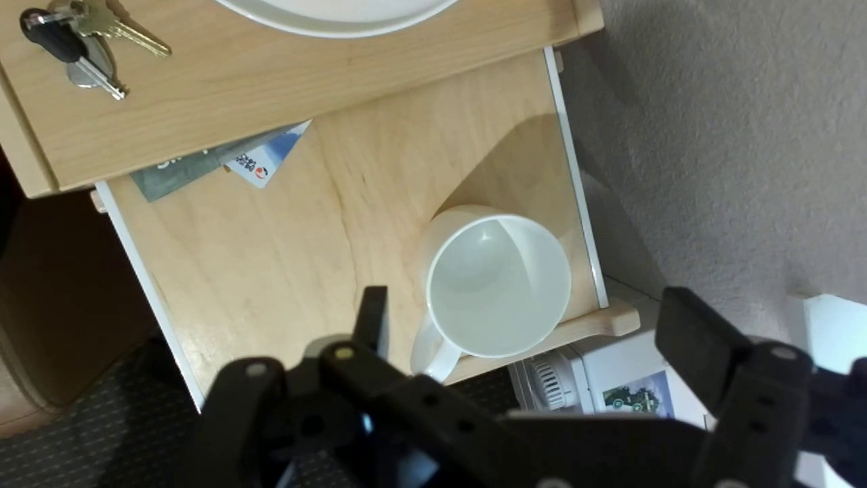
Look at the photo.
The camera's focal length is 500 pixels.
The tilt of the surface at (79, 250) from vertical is 3 degrees.
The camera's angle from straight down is 15 degrees.
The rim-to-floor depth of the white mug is 88mm.
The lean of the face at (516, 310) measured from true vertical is 10 degrees.
